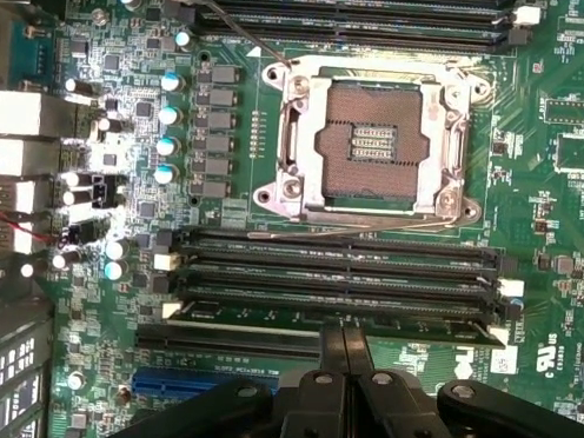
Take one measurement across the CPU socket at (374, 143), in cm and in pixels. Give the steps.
Real size ≈ 8.4 cm
Edges: (279, 136), (466, 150)
Size in the image = √((466 − 279)² + (150 − 136)²) = 188 px
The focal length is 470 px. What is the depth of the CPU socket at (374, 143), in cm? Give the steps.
Distance from the camera = focal length × real size ÷ size in the image = 470 × 8.4 ÷ 188 = 21.0 cm
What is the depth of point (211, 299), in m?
0.211
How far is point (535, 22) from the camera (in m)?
0.191
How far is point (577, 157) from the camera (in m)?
0.210
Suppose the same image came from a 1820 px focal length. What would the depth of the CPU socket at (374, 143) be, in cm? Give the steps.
Distance from the camera = focal length × real size ÷ size in the image = 1820 × 8.4 ÷ 188 = 81.3 cm
